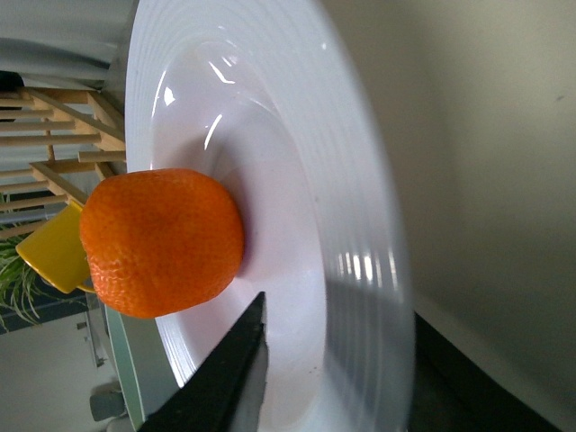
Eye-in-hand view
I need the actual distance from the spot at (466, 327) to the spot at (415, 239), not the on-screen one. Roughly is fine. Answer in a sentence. The 3D distance between the spot at (466, 327) and the spot at (415, 239) comes to 23 millimetres.
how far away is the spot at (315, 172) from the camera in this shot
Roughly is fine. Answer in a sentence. Relative to the camera, the spot at (315, 172) sits at a depth of 81 millimetres.
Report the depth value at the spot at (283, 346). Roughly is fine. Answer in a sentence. The range from the camera to the spot at (283, 346) is 155 millimetres.
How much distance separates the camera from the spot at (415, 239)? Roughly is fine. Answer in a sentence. The picture puts the spot at (415, 239) at a depth of 89 millimetres.
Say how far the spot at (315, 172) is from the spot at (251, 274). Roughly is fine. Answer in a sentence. The straight-line distance between the spot at (315, 172) and the spot at (251, 274) is 103 millimetres.
